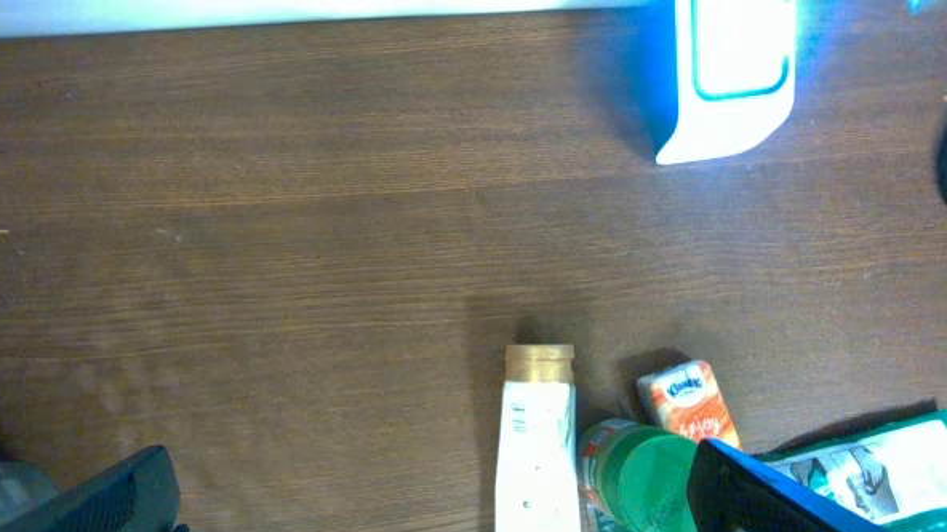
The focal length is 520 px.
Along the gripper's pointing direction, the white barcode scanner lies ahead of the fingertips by 31.8 cm.
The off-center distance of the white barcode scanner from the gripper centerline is 20.5 cm right.
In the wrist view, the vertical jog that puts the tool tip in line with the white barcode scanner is 3.3 cm up.
